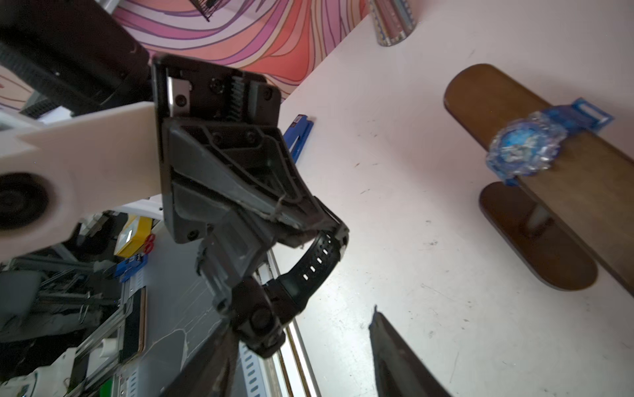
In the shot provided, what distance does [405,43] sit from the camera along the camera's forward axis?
0.473m

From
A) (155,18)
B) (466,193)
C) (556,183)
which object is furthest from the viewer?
(155,18)

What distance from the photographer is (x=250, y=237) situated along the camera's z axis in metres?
0.098

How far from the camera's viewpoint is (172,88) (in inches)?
4.76

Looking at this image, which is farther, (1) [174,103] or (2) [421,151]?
(2) [421,151]

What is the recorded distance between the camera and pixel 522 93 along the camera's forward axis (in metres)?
0.179

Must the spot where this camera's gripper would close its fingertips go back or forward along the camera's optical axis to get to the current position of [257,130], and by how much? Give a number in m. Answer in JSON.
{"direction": "forward", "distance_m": 0.040}

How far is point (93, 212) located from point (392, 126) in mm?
430

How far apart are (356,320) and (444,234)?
172 millimetres

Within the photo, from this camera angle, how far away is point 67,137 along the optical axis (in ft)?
0.298

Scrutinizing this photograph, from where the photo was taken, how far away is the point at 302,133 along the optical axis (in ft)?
1.716

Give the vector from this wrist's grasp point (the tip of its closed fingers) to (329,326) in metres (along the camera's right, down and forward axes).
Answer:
(0.035, 0.138, 0.255)

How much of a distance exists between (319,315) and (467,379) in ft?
0.650

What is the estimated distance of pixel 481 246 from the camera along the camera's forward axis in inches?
11.22

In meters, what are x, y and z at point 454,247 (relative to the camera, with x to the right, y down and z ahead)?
(0.200, 0.063, 0.300)

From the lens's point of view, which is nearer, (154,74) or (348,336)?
(154,74)

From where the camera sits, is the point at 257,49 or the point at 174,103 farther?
the point at 257,49

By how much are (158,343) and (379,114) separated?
0.705 meters

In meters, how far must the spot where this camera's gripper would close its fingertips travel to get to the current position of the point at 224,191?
0.068

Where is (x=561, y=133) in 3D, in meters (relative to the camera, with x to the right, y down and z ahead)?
(0.174, -0.041, 0.151)

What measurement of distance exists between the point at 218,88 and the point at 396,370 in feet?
0.519

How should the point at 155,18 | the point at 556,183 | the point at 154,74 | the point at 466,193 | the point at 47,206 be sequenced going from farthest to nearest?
the point at 155,18, the point at 466,193, the point at 556,183, the point at 154,74, the point at 47,206

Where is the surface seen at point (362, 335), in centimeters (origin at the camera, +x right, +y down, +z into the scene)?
(8.1, 18.6, 32.1)

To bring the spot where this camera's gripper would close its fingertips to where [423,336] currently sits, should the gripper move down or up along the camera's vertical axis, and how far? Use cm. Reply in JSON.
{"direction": "down", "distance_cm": 11.5}

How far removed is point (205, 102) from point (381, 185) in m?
0.318

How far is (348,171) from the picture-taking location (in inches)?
17.09

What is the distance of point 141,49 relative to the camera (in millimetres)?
163
